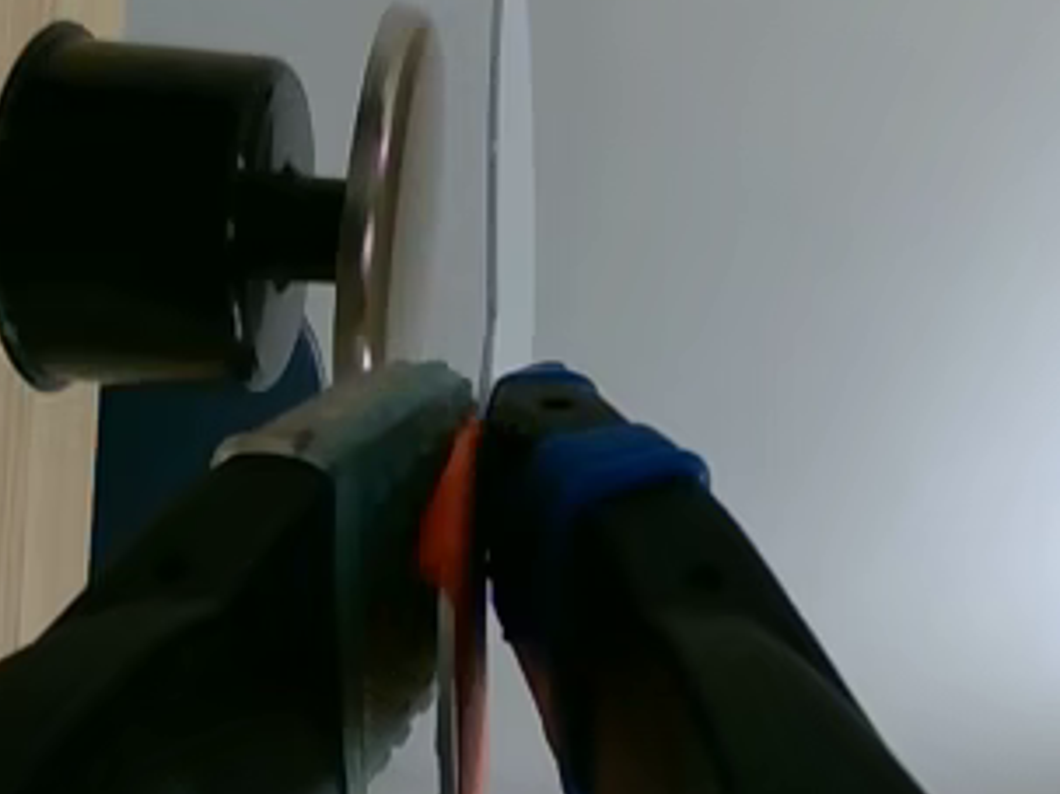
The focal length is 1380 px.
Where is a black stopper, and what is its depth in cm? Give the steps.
Position in the image: (155, 208)
Opposite edges: (164, 50), (164, 376)
Apparent span = 376 - 50 = 326 px
True span ≈ 3.3 cm
Depth = focal length × true span / apparent span = 1380 × 3.3 / 326 = 14.0 cm
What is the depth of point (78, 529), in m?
0.512
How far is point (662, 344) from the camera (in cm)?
151.0
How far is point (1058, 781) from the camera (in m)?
2.494
